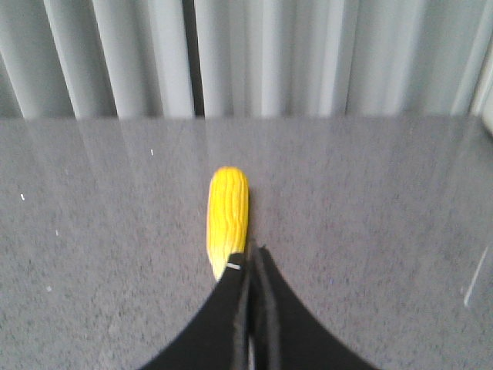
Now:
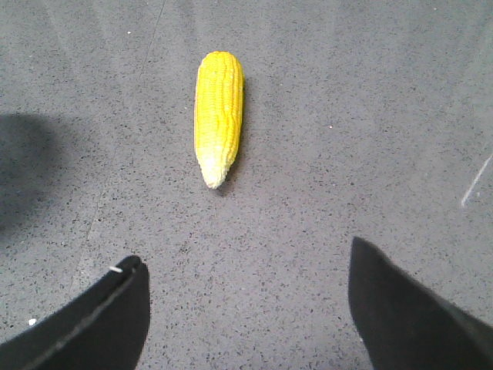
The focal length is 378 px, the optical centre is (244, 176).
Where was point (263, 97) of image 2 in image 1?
[265, 204]
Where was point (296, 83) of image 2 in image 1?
[295, 192]
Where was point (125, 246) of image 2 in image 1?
[141, 338]
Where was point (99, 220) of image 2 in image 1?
[119, 314]
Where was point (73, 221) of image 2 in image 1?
[96, 316]
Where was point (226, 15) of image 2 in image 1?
[234, 136]
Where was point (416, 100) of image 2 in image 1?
[400, 206]
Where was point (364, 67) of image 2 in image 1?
[353, 178]
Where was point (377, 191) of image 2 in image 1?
[370, 287]
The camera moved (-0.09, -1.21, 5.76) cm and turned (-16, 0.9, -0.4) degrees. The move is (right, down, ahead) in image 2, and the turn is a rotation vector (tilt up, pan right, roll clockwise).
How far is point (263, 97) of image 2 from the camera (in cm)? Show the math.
Match in image 1: (265, 204)
Lens distortion: small
With the camera's turn undone = (265, 204) rotated by (16, -0.9, 0.4) degrees = (260, 97)
Shift in x = 260 - 263 = -3 px, too small to triangulate
Depth ≈ 44.8 cm
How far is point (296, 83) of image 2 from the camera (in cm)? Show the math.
Match in image 1: (295, 192)
Lens distortion: small
With the camera's turn undone = (295, 192) rotated by (16, -0.9, 0.4) degrees = (291, 85)
Shift in x = 291 - 296 = -5 px, too small to triangulate
Depth ≈ 46.4 cm
